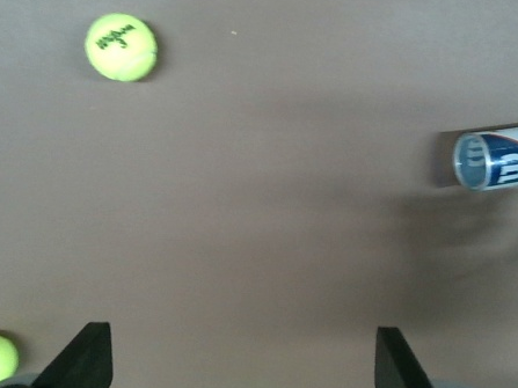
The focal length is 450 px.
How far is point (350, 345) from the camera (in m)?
0.66
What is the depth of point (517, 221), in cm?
64.2
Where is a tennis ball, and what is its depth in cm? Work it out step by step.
Position in the image: (121, 43)
Endpoints: (106, 76), (135, 18)
Size in the image = sqrt((135 - 106)^2 + (76 - 18)^2) = 65 px
True size ≈ 6.6 cm
Depth = focal length * true size / size in the image = 450 * 6.6 / 65 = 45.7 cm
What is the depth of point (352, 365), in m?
0.67
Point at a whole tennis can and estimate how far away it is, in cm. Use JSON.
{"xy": [515, 156], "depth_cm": 53.3}
